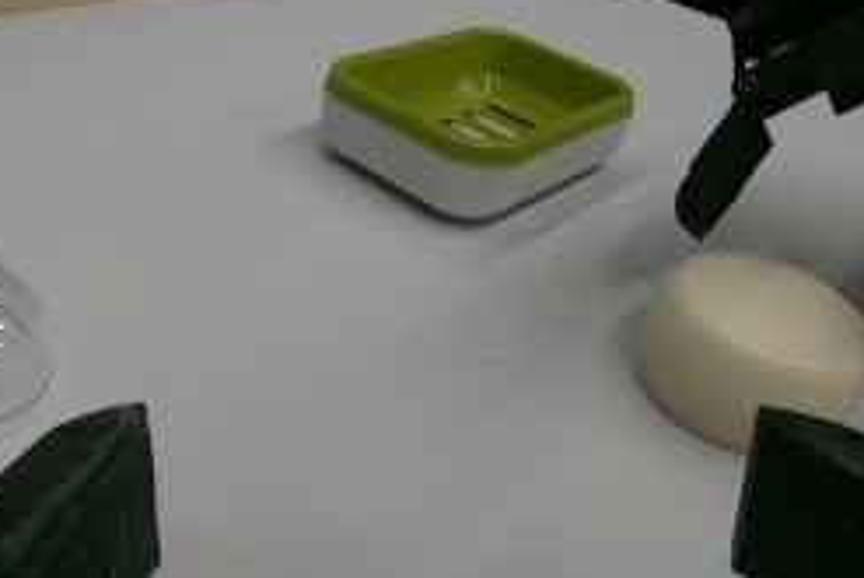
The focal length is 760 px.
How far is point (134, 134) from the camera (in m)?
0.317
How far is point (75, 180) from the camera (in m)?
0.286
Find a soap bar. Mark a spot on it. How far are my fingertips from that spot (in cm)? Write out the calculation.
Where the fingertips would meet: pixel (446, 450), depth ≈ 11.4 cm
Soap bar: pixel (753, 345), depth ≈ 21.6 cm
Ahead = object depth − fingertip depth = 21.6 − 11.4 = 10.2 cm
Right of the fingertips ≈ 9.7 cm
Down from the fingertips ≈ -2.3 cm
Total distance = √(ahead² + right² + down²) = √(10.2² + 9.7² + (-2.3)²) = 14.3 cm
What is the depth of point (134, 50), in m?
0.378
